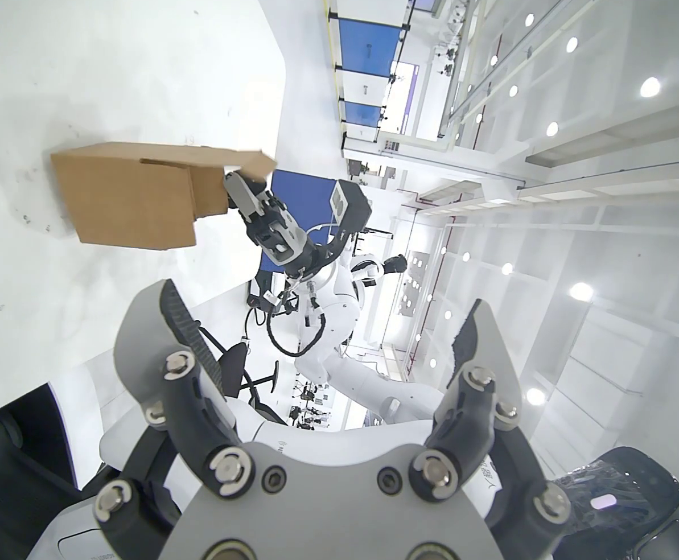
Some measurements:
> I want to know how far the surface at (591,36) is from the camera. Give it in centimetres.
About 367.3 centimetres.
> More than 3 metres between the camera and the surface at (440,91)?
Yes
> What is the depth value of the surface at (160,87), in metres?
That's 0.320 metres.
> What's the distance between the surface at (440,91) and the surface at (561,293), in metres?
Around 4.743 metres, point to point.
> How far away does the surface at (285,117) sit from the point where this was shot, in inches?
It's roughly 112.2 inches from the lens.
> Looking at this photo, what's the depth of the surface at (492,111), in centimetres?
592.9 centimetres, roughly.
